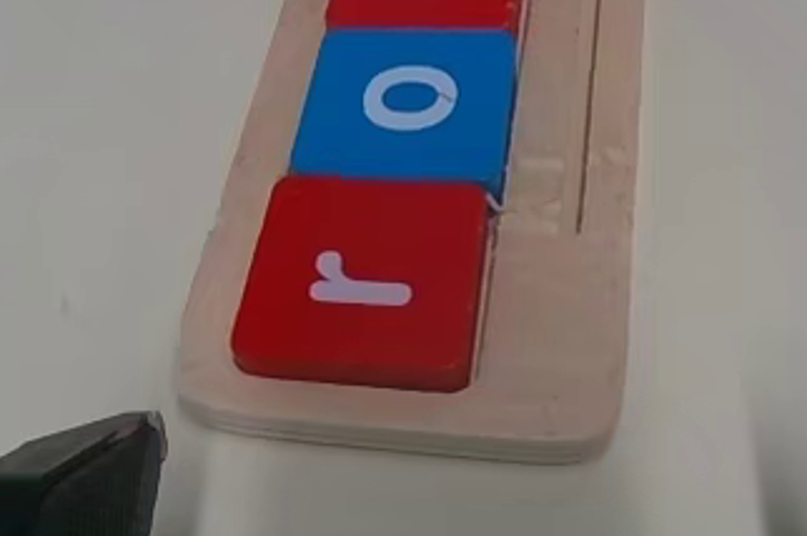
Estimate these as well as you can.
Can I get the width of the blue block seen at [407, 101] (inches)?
1.2in.

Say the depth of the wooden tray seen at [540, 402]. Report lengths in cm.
12.5cm.

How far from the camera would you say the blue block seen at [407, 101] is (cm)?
14.9cm.

